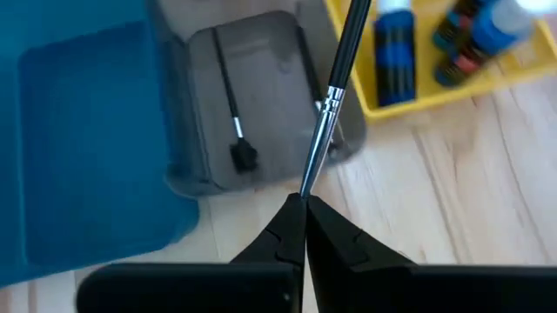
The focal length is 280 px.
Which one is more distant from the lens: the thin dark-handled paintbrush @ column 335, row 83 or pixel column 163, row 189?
Pixel column 163, row 189
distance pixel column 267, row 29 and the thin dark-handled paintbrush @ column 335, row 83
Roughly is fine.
About 0.23 meters
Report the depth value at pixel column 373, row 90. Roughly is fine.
About 0.27 meters
